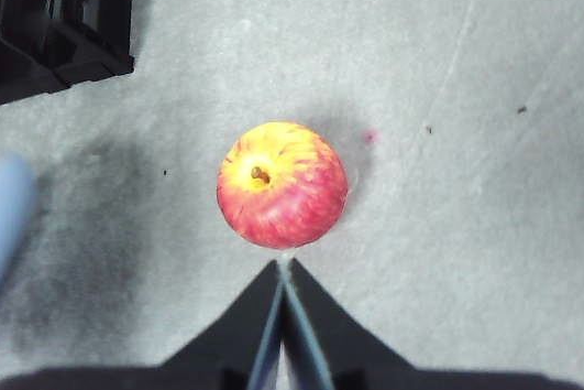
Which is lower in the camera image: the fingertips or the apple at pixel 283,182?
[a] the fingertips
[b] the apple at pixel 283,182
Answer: a
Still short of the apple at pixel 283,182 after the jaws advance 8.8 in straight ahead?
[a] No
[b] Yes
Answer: a
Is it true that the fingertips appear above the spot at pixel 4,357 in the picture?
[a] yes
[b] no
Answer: a
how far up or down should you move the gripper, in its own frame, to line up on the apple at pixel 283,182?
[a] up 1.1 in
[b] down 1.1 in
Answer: b
